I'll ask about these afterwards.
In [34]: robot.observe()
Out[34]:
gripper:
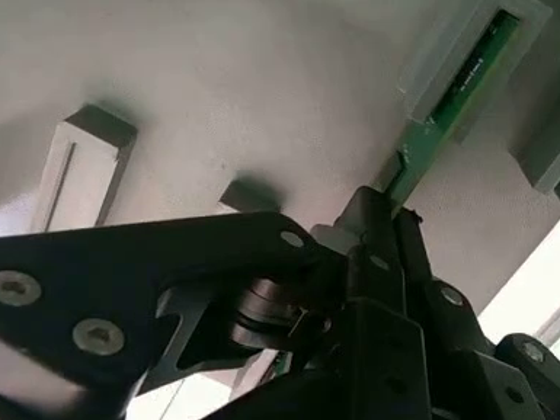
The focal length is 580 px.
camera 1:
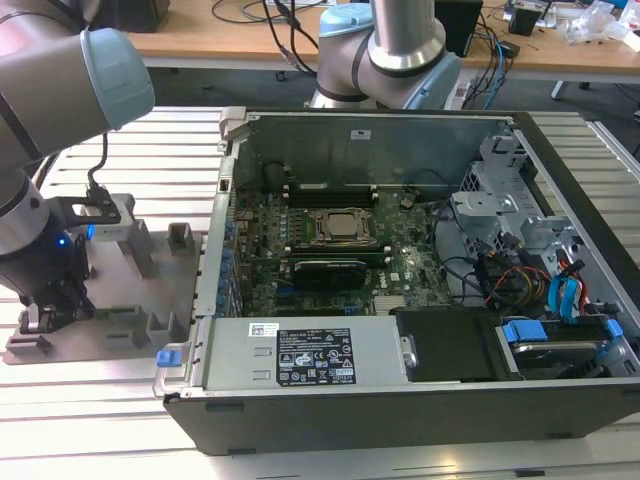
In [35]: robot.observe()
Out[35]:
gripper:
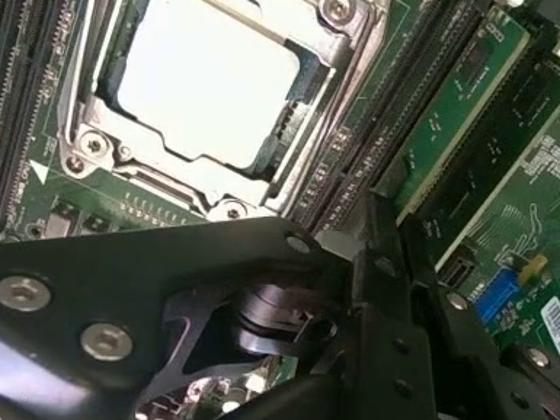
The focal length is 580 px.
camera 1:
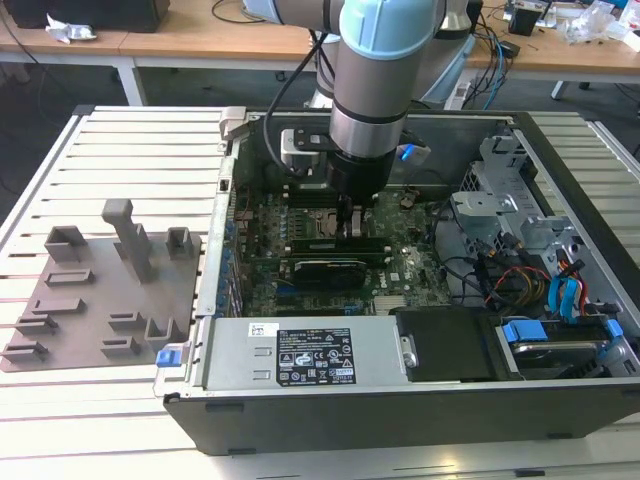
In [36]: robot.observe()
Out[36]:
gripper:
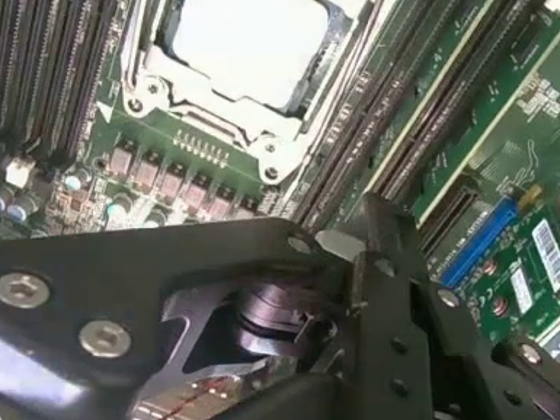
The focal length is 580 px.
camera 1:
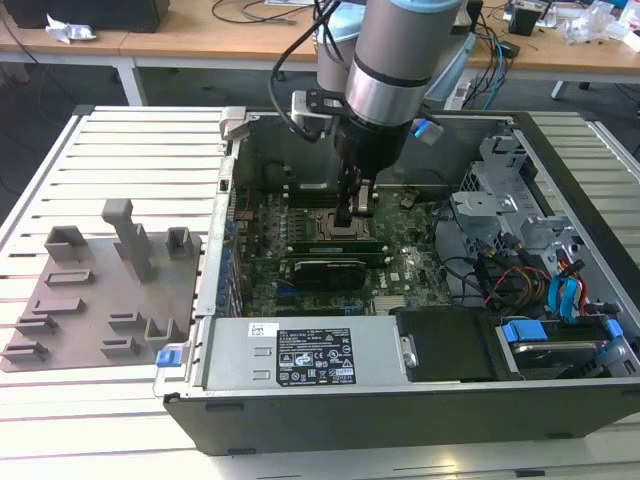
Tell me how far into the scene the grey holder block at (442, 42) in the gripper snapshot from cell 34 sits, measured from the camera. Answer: 5 inches.
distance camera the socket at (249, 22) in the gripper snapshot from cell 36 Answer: 8 inches.
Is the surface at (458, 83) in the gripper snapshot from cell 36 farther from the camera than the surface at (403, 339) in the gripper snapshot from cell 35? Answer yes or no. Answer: Yes.
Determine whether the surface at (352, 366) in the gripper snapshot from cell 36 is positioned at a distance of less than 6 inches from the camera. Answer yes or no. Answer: Yes.
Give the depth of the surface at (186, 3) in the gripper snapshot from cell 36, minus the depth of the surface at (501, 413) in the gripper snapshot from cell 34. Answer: 4 inches.
